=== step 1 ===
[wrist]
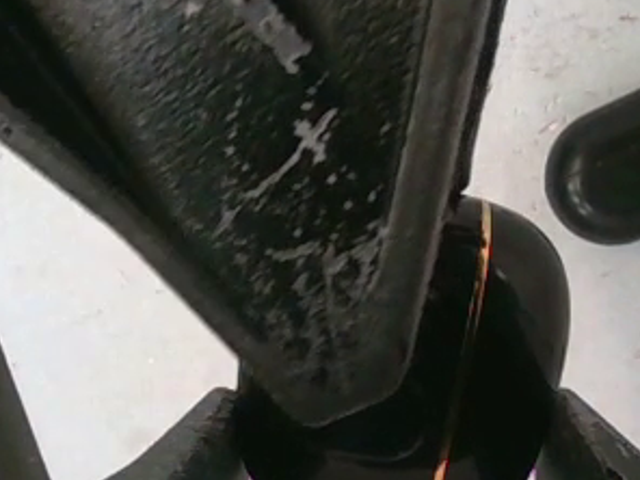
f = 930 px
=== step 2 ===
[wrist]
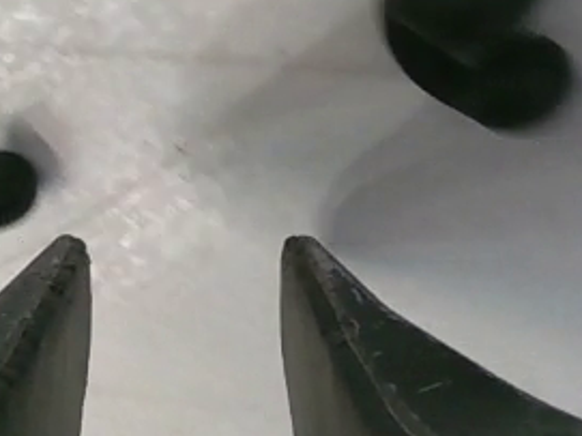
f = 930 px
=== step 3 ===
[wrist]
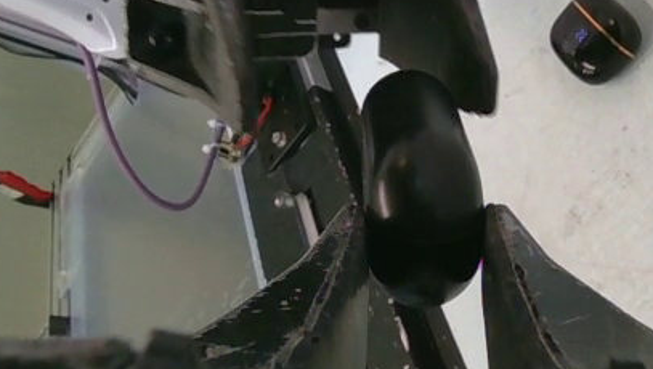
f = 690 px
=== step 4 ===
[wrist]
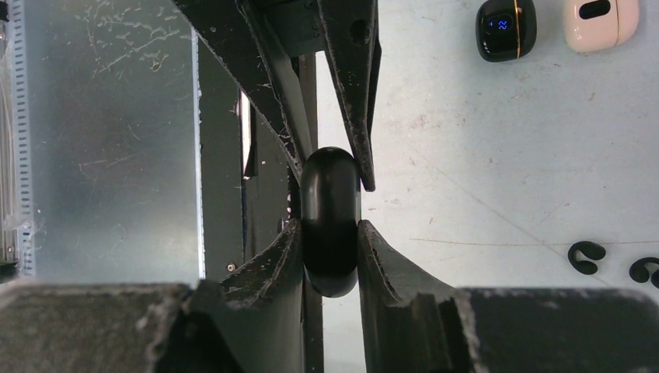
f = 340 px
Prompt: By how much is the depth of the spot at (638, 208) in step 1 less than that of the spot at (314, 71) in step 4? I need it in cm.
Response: 10.1 centimeters

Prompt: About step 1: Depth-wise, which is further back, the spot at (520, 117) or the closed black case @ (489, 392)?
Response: The spot at (520, 117)

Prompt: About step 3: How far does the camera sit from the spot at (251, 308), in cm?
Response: Approximately 9.3 centimeters

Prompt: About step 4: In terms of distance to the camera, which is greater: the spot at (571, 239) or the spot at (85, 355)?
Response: The spot at (571, 239)

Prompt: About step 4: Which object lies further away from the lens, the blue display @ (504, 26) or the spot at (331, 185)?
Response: The blue display @ (504, 26)

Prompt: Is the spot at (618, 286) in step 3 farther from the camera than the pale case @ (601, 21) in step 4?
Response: Yes

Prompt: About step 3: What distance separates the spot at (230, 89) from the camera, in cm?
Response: Approximately 16.3 centimeters

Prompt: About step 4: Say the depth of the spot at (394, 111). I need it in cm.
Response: Approximately 32.7 centimeters

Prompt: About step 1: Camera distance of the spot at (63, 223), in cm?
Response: Approximately 30.3 centimeters

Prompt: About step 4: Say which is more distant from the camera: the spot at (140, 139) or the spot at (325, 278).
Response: The spot at (140, 139)

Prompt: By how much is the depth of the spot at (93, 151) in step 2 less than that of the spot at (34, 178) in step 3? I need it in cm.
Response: 103.8 centimeters

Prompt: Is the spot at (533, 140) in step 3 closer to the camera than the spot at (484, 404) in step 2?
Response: No

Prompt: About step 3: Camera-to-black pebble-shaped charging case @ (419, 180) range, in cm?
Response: Approximately 13.2 centimeters

